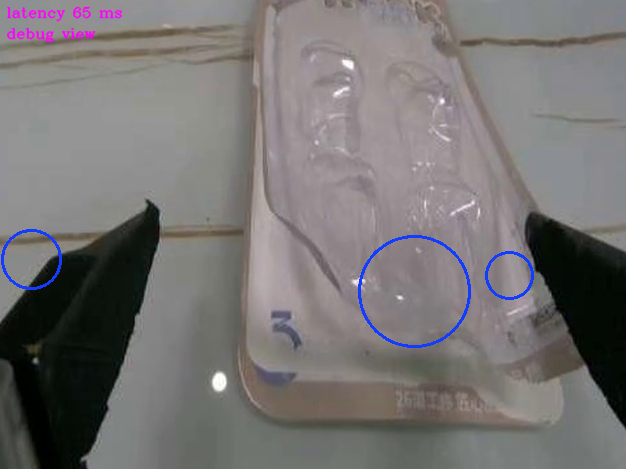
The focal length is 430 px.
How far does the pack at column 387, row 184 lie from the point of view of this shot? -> about 17.1 cm
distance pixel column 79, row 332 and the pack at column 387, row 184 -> about 12.2 cm
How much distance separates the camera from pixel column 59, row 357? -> about 7.1 cm
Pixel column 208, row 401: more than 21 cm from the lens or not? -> no
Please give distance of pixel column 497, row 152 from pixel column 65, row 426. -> about 17.8 cm
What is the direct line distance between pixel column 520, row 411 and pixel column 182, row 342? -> about 10.7 cm
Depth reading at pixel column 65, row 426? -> about 7.3 cm
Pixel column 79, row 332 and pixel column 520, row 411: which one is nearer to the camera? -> pixel column 79, row 332
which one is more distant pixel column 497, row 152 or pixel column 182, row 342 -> pixel column 497, row 152
